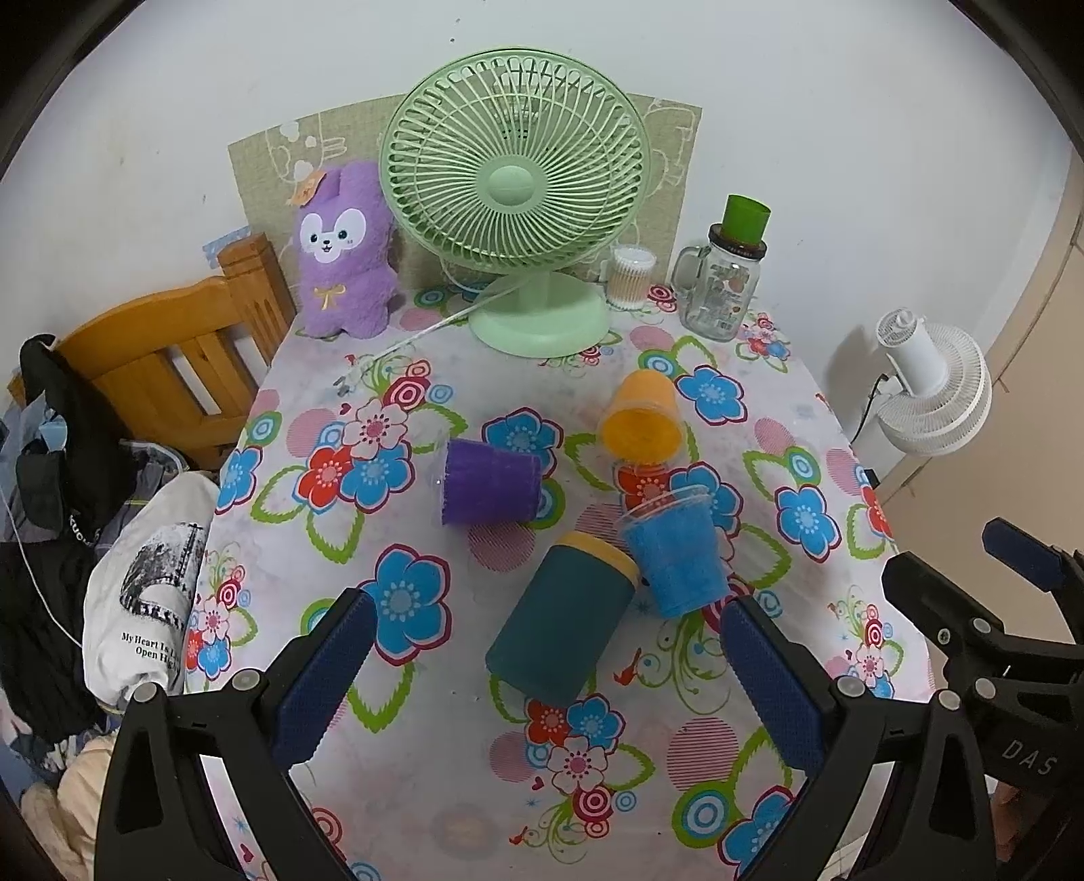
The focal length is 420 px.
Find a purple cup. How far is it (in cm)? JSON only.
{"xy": [490, 483], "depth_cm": 29.8}
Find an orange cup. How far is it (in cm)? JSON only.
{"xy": [642, 420], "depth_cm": 33.8}
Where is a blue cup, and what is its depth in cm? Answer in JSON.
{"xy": [675, 556], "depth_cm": 27.8}
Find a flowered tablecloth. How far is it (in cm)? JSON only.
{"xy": [407, 780], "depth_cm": 22.2}
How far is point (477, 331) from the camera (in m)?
0.476
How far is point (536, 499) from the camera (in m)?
0.310
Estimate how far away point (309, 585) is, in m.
0.299
